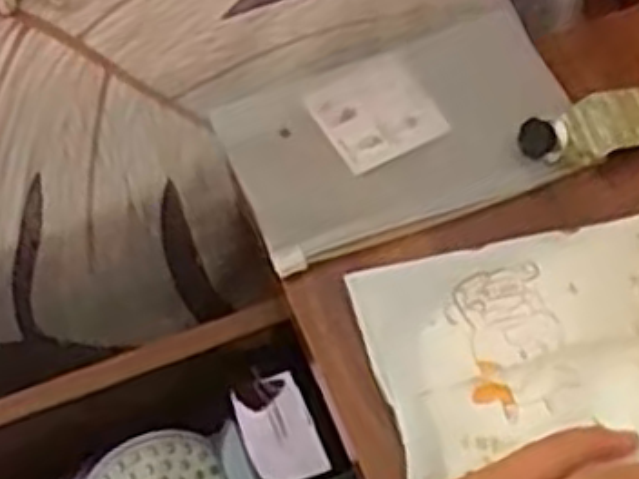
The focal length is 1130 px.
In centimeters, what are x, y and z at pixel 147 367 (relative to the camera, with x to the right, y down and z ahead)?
(-7.7, 5.7, 50.6)

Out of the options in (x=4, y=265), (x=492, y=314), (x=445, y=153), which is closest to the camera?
(x=492, y=314)

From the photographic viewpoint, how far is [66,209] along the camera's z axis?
531mm

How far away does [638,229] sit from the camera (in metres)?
0.448

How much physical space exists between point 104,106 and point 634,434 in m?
0.270

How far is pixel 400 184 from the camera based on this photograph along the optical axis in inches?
18.85

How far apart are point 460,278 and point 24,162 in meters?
0.207

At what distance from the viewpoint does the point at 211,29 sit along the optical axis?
1.715 ft

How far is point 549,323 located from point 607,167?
8.3 cm

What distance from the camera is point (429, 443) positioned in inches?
16.40

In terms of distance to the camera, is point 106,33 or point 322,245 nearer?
point 322,245

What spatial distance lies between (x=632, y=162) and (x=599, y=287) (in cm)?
6.6

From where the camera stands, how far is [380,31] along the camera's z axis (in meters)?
0.539

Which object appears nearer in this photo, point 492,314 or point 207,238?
point 492,314

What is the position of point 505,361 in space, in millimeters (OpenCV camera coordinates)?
(68, 45, 420)

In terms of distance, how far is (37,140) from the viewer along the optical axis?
50.9 cm

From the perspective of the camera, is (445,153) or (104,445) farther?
(104,445)

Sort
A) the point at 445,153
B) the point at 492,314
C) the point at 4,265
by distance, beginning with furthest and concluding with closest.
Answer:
the point at 4,265
the point at 445,153
the point at 492,314

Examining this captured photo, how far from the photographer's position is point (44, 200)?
0.524 meters

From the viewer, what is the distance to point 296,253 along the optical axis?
457 millimetres

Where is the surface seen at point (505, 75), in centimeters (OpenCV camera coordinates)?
(8.2, -7.2, 49.9)

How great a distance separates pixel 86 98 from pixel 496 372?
8.87 inches

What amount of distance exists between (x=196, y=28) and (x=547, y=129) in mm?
167
